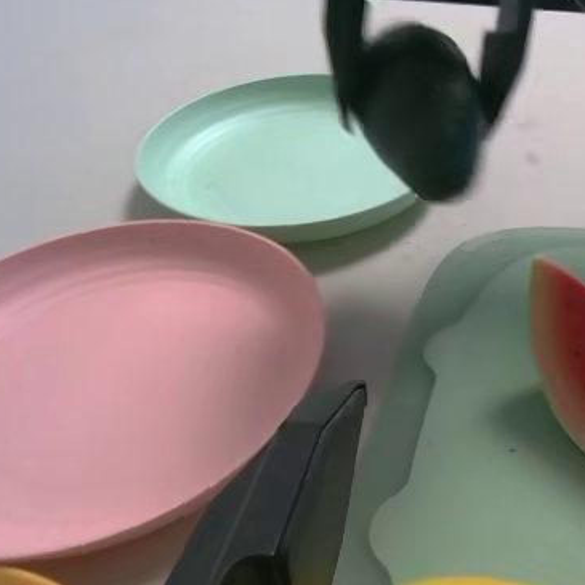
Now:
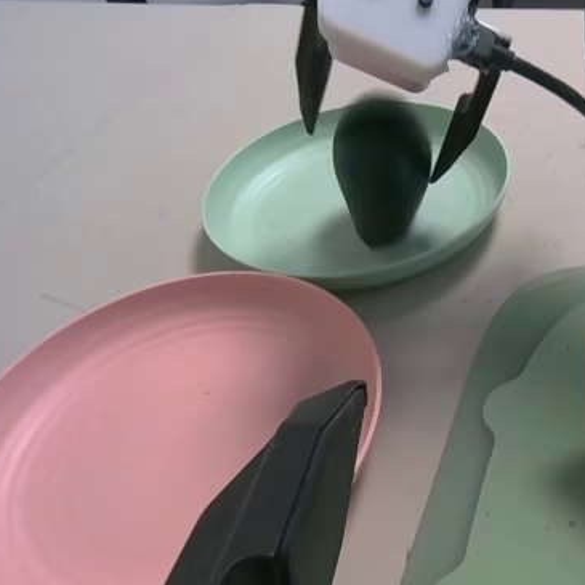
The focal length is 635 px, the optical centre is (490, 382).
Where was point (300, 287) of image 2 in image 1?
[242, 233]
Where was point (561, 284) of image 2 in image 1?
[500, 243]
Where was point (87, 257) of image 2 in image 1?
[7, 203]
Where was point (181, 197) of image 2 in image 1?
[113, 152]
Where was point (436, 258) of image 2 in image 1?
[379, 214]
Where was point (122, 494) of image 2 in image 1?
[51, 427]
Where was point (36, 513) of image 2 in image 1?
out of view
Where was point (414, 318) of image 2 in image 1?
[356, 269]
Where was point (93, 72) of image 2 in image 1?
[10, 25]
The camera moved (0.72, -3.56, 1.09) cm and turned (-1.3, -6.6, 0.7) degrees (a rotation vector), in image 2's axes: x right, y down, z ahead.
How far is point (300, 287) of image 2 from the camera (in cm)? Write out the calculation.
Same point in image 1: (242, 233)
Lens distortion: small
Without the rotation = (242, 233) rotated by (1.3, 6.6, -0.7) degrees = (320, 226)
Parallax in y = 226 - 287 = -61 px
Pixels from centre = 226 - 382 = -156 px
Depth = (focal length · move down - pixels from centre · move ahead) / parallax = (635 · (-3.56) - (-156) · 1.09) / (-61) = (-2260.6 - (-170.04)) / (-61) = -2090.56 / (-61) = 34.3 cm
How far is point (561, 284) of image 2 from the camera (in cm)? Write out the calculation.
Same point in image 1: (500, 243)
Lens distortion: small
Without the rotation = (500, 243) rotated by (1.3, 6.6, -0.7) degrees = (572, 226)
Parallax in y = 226 - 284 = -58 px
Pixels from centre = 226 - 382 = -156 px
Depth = (focal length · move down - pixels from centre · move ahead) / parallax = (635 · (-3.56) - (-156) · 1.09) / (-58) = (-2260.6 - (-170.04)) / (-58) = -2090.56 / (-58) = 36.0 cm
